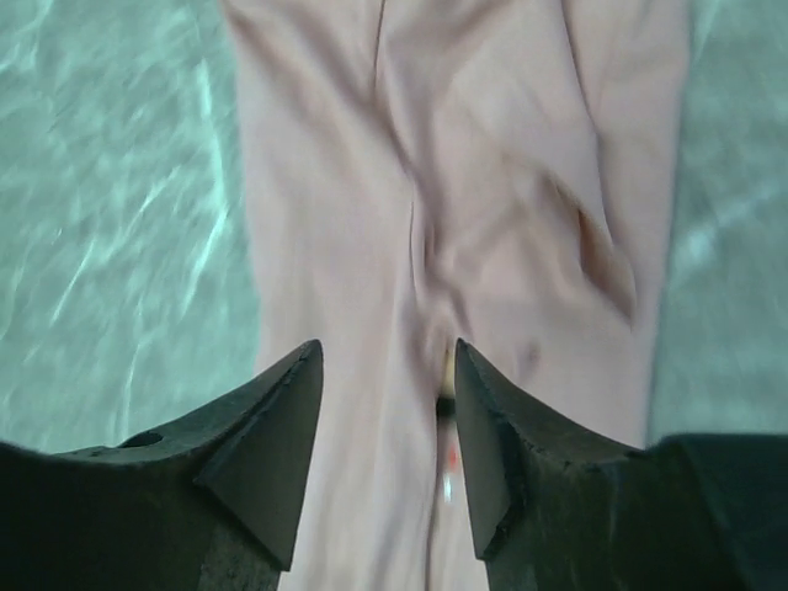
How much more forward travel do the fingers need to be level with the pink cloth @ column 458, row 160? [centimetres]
13.1 centimetres.

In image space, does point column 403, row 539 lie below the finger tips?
Yes.

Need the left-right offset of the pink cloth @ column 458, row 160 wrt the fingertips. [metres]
Right 0.032 metres.

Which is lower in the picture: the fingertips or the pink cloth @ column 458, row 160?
The fingertips.

